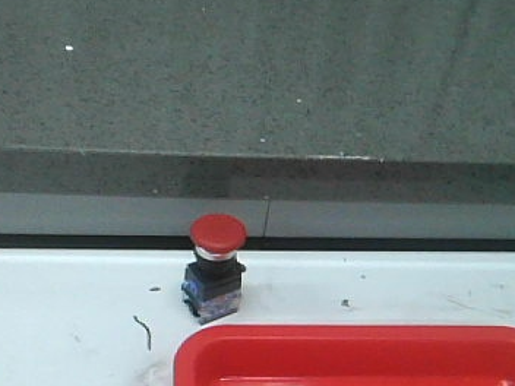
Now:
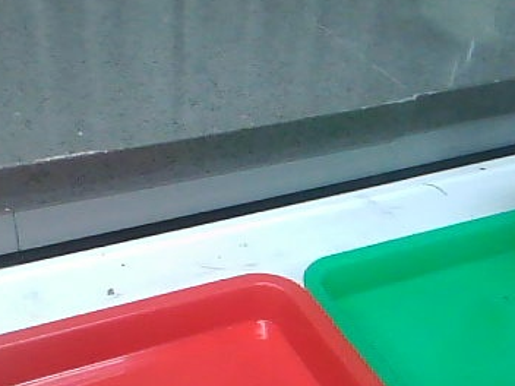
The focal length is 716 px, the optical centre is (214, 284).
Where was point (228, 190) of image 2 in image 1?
[499, 224]
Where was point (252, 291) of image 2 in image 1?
[503, 346]
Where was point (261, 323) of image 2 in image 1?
[504, 383]
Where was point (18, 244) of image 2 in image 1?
[264, 230]
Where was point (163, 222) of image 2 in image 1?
[416, 241]
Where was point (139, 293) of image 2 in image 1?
[377, 314]
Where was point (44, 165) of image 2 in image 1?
[315, 162]
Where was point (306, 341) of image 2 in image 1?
out of view
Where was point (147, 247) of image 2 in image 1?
[392, 264]
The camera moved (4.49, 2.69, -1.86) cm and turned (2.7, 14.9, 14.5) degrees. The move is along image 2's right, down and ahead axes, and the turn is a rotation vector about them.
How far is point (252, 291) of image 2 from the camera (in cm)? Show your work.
Match in image 1: (503, 346)
Lens distortion: small
Corrected for the turn = (503, 346) rotated by (-2.7, -14.9, -14.5) degrees = (315, 327)
Shift in x = 315 - 252 = 63 px
Pixels from centre = 315 - 214 = 101 px
Depth = (focal length · move right - pixels from centre · move ahead) / shift = (716 · 4.49 - 101 · (-1.86)) / 63 = (3214.84 - (-187.86)) / 63 = 3402.7 / 63 = 54.0 cm
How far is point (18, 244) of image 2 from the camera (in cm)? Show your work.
Match in image 1: (264, 230)
Lens distortion: small
Corrected for the turn = (264, 230) rotated by (-2.7, -14.9, -14.5) degrees = (67, 276)
Shift in x = 67 - 18 = 49 px
Pixels from centre = 67 - 214 = -147 px
Depth = (focal length · move right - pixels from centre · move ahead) / shift = (716 · 4.49 - (-147) · (-1.86)) / 49 = (3214.84 - 273.42) / 49 = 2941.42 / 49 = 60.0 cm
